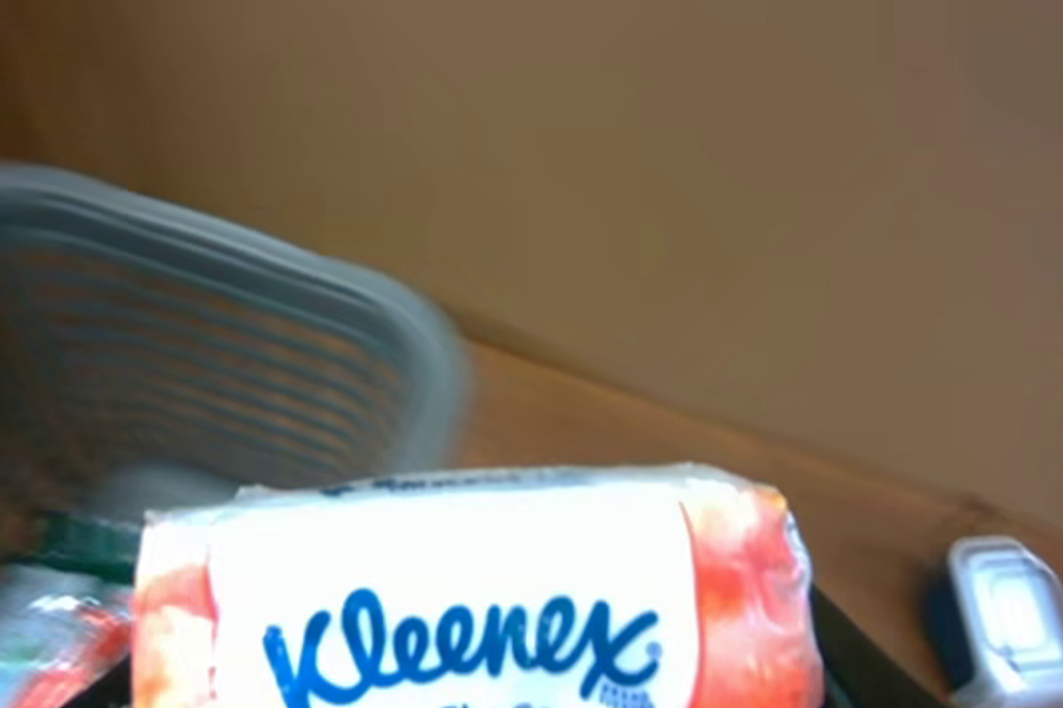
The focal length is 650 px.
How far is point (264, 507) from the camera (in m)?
0.07
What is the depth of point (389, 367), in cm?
33.6
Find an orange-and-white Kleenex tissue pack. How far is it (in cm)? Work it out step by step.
Pixel: (507, 591)
Edge pixels: (136, 591), (806, 591)
Size in the image = 806 − 136 = 670 px
Real size ≈ 6.6 cm
Depth = focal length × real size / size in the image = 650 × 6.6 / 670 = 6.4 cm
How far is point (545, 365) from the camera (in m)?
0.68
